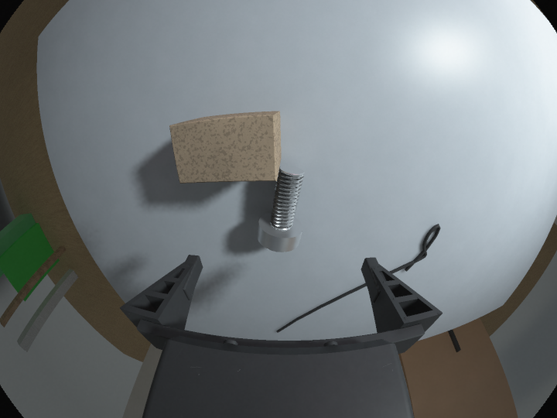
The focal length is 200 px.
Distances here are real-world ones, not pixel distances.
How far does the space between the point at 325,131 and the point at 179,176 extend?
113 millimetres

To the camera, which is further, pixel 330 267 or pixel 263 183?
pixel 330 267

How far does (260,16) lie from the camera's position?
107mm

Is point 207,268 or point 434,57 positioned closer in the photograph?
point 434,57

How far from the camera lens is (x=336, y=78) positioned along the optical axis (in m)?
0.13

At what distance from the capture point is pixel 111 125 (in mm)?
152

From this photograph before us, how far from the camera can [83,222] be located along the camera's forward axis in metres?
0.22

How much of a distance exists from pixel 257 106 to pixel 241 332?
1.146ft

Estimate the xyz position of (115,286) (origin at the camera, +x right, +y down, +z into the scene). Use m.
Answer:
(-0.325, 0.154, 0.298)

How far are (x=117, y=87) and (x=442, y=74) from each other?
30.3 centimetres

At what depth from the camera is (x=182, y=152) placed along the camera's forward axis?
112 millimetres

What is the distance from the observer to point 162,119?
0.15 meters

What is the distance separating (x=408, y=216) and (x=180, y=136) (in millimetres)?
214

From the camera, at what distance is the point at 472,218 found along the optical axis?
177 millimetres

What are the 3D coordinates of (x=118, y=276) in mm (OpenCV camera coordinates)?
(-289, 123, 278)

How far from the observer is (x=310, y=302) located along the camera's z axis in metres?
0.26

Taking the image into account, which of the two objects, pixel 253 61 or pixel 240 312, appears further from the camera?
pixel 240 312
